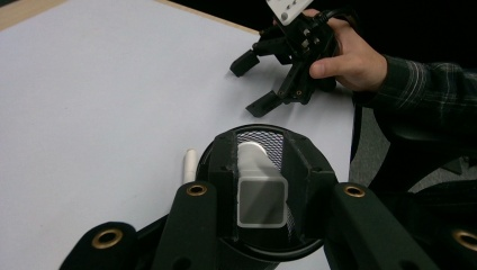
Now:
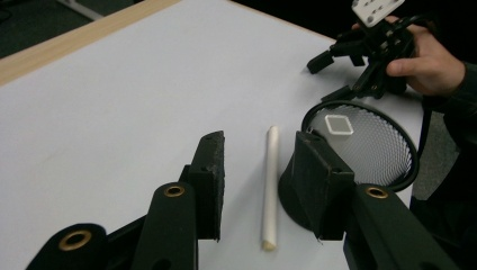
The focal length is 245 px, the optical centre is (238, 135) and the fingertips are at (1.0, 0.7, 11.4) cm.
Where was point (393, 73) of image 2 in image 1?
[316, 76]
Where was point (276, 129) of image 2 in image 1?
[193, 154]
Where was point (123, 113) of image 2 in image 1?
out of view
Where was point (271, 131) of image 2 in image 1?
[188, 156]
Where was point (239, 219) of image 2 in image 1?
out of view
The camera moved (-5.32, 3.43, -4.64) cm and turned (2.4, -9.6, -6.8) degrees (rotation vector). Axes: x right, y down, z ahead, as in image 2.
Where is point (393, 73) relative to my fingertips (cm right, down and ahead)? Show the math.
Match in image 1: (316, 76)
Lens distortion: small
Corrected for the turn = (316, 76) rotated by (-2.4, 9.6, 6.8) degrees = (370, 96)
Shift in x = 370 - 393 = -23 px
Pixels from centre = 370 - 238 = 132 px
Depth = (focal length * move right - pixels from centre * move ahead) / shift = (245 * (-5.32) - 132 * (-4.64)) / (-23) = (-1303.4 - (-612.48)) / (-23) = -690.92 / (-23) = 30.0 cm
Right of the camera ~ 19.2 cm
Down from the camera ~ -7.6 cm
Offset = (right, down, depth) - fingertips = (19.2, -7.6, 30.0) - (1.0, 0.7, 11.4) = (18.2, -8.3, 18.6) cm
If I closed now, would that point be between the fingertips? no
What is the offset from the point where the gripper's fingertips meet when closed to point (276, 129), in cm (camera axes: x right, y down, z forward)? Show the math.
Match in image 1: (193, 154)
Lens distortion: small
Corrected for the turn = (193, 154) rotated by (-2.4, 9.6, 6.8) degrees = (232, 161)
Shift in x = 232 - 276 = -44 px
Pixels from centre = 232 - 238 = -6 px
Depth = (focal length * move right - pixels from centre * move ahead) / shift = (245 * (-5.32) - (-6) * (-4.64)) / (-44) = (-1303.4 - 27.84) / (-44) = -1331.24 / (-44) = 30.3 cm
Right of the camera ~ 4.6 cm
Down from the camera ~ -0.6 cm
Offset = (right, down, depth) - fingertips = (4.6, -0.6, 30.3) - (1.0, 0.7, 11.4) = (3.6, -1.3, 18.9) cm
If I closed now, would that point be between the fingertips? no
